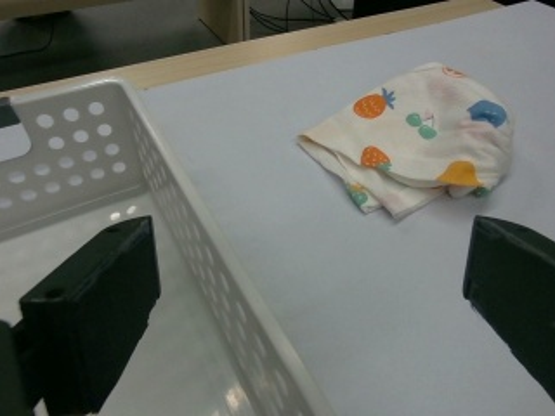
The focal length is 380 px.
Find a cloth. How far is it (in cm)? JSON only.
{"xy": [413, 144], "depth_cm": 30.7}
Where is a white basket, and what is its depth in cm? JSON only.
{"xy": [97, 163], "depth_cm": 25.7}
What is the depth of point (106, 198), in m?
0.273
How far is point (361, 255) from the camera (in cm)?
25.0
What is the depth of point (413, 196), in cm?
28.4
